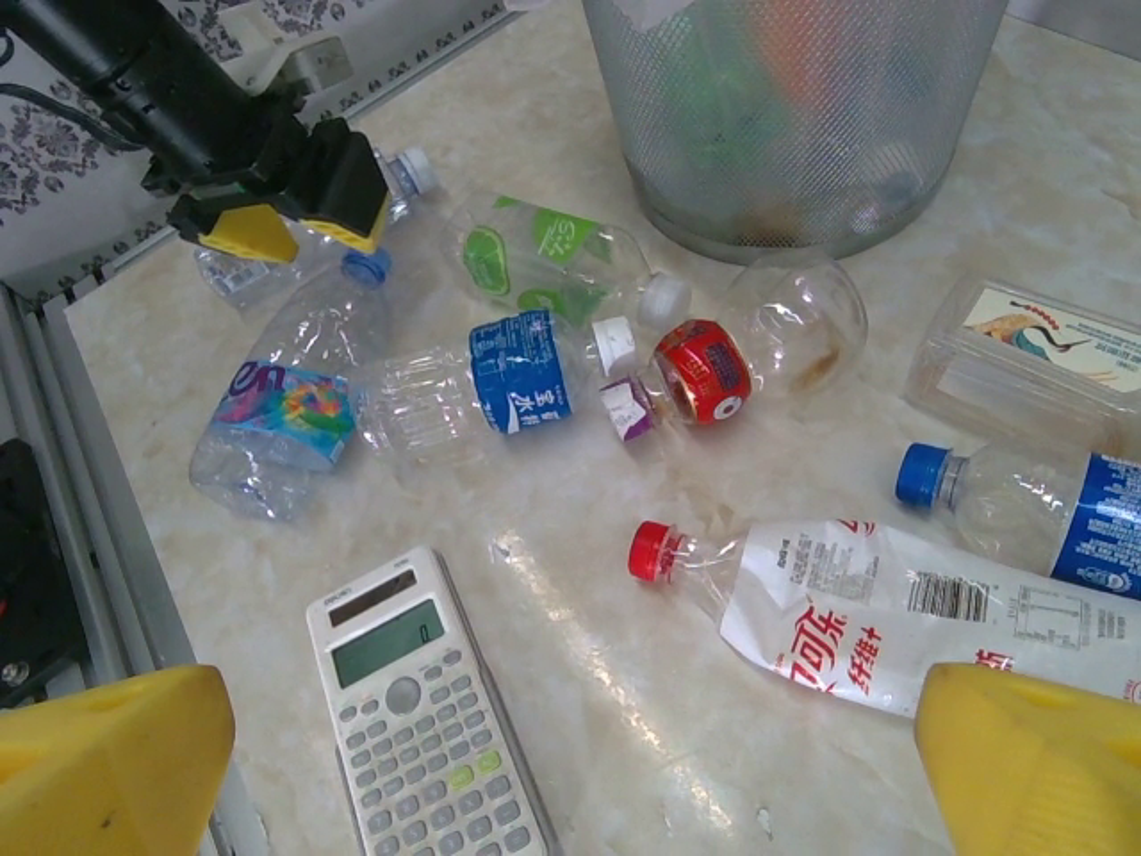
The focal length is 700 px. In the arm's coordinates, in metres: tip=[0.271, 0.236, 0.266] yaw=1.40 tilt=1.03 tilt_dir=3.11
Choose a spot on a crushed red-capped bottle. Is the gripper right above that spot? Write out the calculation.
Crushed red-capped bottle: at (856, 598)
Where the gripper would land: (699, 823)
Offset right in the picture: about 0.080 m
Offset up in the picture: about 0.086 m
Picture right, in the arm's axes = (cos(yaw), sin(yaw)) = (cos(1.40), sin(1.40)) = (0.170, 0.985)
Picture up, in the arm's axes = (-sin(yaw), cos(yaw)) = (-0.985, 0.170)
Move = offset right * picture right + offset up * picture up = 0.080 * (0.170, 0.985) + 0.086 * (-0.985, 0.170) = (-0.071, 0.093) m
New position = tip + move = (0.271, 0.236) + (-0.071, 0.093) = (0.200, 0.329) m
Length of the move = sqrt((-0.071)^2 + 0.093^2) = 0.117 m
Lined up (within 0.02 m)? 0.117 >= 0.02, so no
